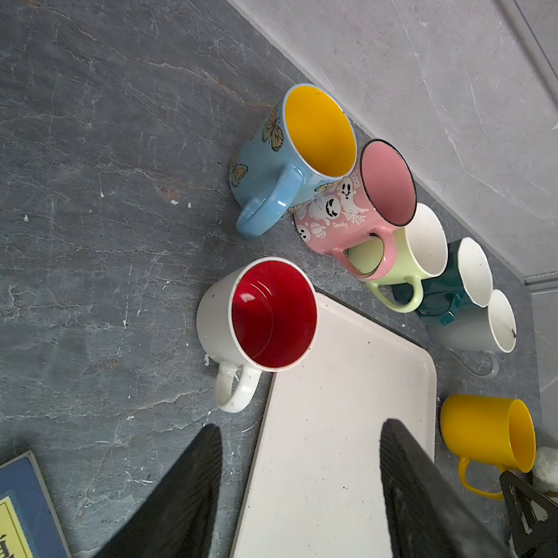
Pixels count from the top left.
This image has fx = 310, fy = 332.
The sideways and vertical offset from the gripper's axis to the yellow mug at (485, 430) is 23.9 cm to the right and 27.7 cm down.
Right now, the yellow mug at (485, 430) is 42.3 cm from the gripper tips.
